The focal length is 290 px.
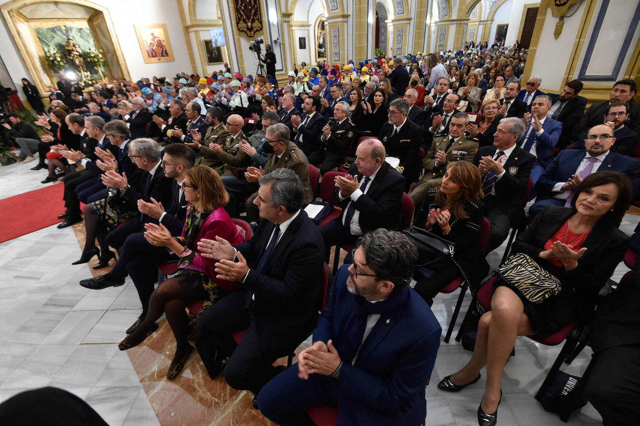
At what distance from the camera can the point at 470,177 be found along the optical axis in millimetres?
2129

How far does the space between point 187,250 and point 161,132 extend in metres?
5.57

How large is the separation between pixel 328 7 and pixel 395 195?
14515 millimetres

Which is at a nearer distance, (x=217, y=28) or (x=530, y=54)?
(x=530, y=54)

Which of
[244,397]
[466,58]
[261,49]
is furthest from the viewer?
[466,58]

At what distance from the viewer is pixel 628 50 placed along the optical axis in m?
4.59

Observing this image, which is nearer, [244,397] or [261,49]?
[244,397]

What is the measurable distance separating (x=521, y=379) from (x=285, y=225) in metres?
2.00

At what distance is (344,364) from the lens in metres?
1.42

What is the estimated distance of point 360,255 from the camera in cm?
134

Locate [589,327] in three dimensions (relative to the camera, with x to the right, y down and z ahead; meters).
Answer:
(1.70, 0.72, 1.84)

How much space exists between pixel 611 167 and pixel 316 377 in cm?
325

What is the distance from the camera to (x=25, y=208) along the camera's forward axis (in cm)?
518

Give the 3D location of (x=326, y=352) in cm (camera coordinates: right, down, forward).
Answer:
(3, 65, 136)

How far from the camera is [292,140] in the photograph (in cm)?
541

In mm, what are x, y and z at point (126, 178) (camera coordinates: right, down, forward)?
(-2013, -357, 3049)

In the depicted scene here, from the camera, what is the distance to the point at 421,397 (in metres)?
1.43

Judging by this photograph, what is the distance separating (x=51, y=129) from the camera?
20.3 ft

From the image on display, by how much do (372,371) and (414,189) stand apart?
2351mm

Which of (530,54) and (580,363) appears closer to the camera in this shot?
(580,363)

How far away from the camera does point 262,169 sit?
3.74 meters

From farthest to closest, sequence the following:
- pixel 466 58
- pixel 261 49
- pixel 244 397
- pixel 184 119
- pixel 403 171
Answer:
pixel 466 58 > pixel 261 49 > pixel 184 119 > pixel 403 171 > pixel 244 397

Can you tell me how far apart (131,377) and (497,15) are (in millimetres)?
35032
